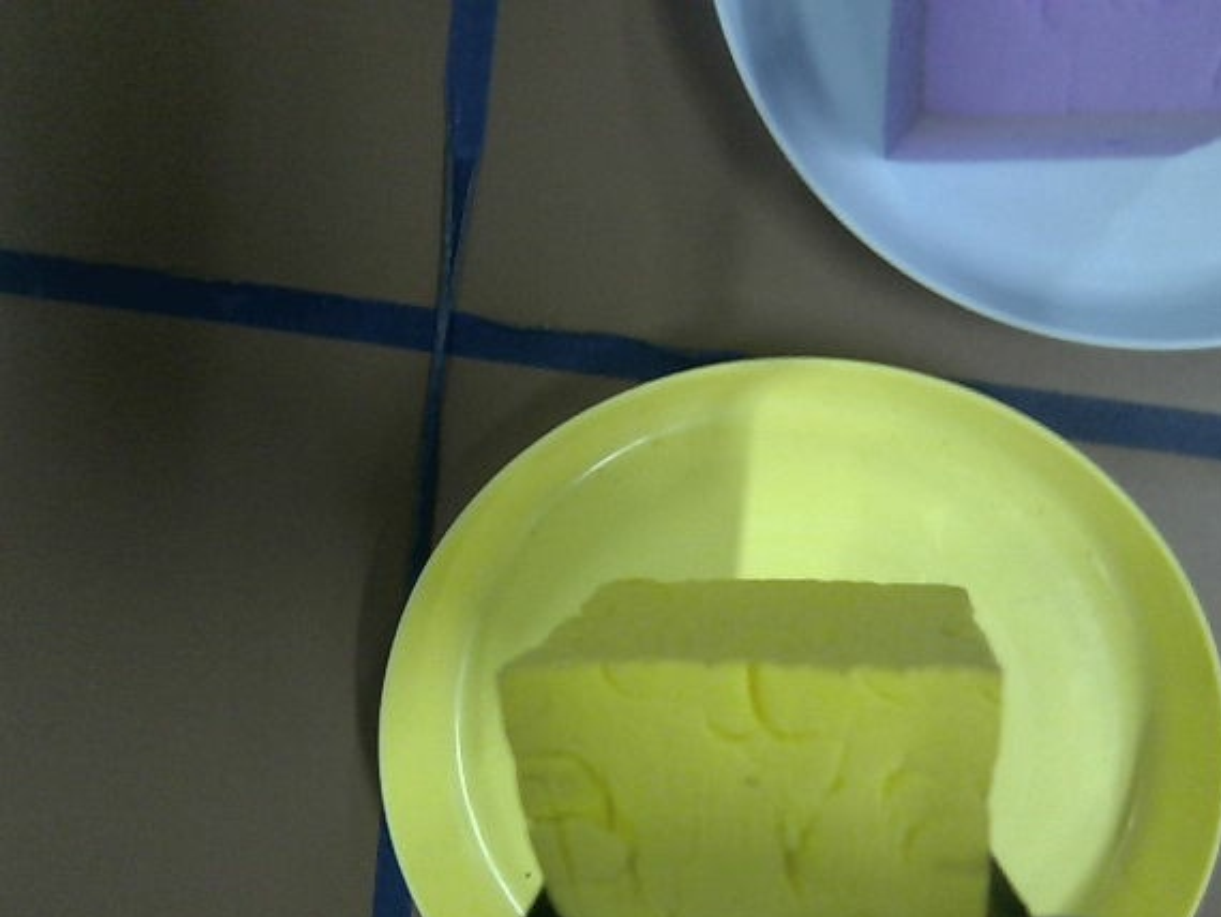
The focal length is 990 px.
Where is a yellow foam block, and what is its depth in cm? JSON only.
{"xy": [755, 761], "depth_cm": 11.3}
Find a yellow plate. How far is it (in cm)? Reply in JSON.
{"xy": [793, 465], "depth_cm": 23.2}
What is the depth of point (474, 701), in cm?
24.5
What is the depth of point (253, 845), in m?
0.262
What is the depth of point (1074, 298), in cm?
22.0
